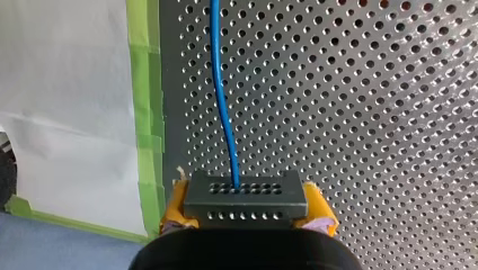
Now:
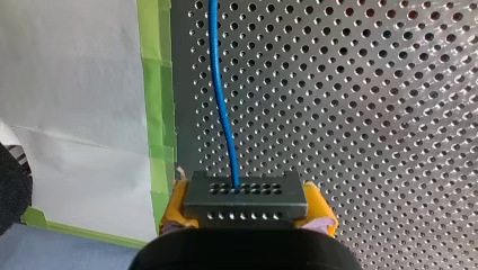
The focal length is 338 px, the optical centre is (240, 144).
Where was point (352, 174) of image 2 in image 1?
[340, 168]
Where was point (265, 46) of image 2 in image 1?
[256, 35]
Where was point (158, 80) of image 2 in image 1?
[146, 67]
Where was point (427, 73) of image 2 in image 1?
[419, 66]
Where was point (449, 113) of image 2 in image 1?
[439, 107]
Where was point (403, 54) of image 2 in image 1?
[394, 46]
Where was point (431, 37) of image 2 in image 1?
[423, 29]
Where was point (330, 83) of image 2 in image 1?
[321, 74]
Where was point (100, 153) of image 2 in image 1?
[86, 142]
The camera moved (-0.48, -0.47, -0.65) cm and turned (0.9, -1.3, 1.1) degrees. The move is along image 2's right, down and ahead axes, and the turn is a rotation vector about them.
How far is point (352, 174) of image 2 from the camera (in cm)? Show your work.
Same point in image 1: (340, 168)
Lens distortion: small
With the camera's turn undone = (340, 168) rotated by (-0.9, 1.3, -1.1) degrees = (349, 172)
Disparity in x = 349 − 352 = -3 px, too small to triangulate
Depth ≈ 44.1 cm
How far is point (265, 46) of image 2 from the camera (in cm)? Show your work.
Same point in image 1: (256, 35)
Lens distortion: small
With the camera's turn undone = (256, 35) rotated by (-0.9, 1.3, -1.1) degrees = (262, 40)
Disparity in y = 40 − 46 = -6 px, too small to triangulate
Depth ≈ 38.3 cm
